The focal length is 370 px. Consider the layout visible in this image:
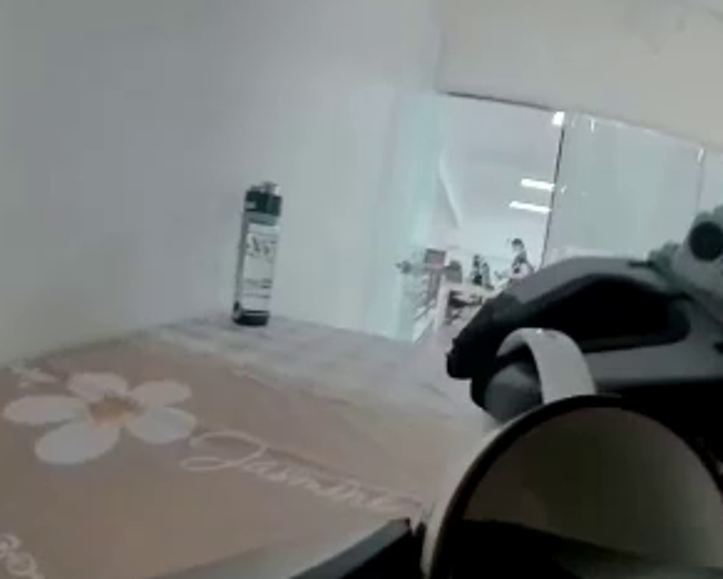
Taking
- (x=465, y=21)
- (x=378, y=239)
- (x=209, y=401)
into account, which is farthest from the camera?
(x=465, y=21)

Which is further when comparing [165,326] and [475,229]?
[475,229]

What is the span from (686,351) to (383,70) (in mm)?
1538

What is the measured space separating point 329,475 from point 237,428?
102mm

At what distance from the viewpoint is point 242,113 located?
71.9 centimetres

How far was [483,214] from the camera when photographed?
105.95 inches

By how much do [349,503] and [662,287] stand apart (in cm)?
23.2

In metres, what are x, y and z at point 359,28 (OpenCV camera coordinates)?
(-0.038, -0.830, 1.096)

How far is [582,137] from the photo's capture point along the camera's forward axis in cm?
228.1

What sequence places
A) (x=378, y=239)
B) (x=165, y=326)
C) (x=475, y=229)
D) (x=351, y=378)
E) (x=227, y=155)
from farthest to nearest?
(x=475, y=229) → (x=378, y=239) → (x=227, y=155) → (x=165, y=326) → (x=351, y=378)

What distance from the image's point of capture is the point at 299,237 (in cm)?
104.9

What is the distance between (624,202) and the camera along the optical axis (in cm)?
229.5

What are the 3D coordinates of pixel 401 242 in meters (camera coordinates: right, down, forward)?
(0.209, -0.257, 2.021)

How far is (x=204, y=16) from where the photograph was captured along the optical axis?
55.3cm

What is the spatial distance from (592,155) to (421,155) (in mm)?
1315

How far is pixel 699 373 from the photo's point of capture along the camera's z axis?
86mm

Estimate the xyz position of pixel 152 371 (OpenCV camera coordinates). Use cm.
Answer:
(-24.5, 9.0, 41.8)

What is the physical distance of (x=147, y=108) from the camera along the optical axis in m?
0.512

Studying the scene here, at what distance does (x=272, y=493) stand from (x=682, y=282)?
27.4cm

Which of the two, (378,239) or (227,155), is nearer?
(227,155)

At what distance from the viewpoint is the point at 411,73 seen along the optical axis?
1679mm

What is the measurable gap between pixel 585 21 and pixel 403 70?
1.512m

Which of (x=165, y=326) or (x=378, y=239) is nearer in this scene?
(x=165, y=326)
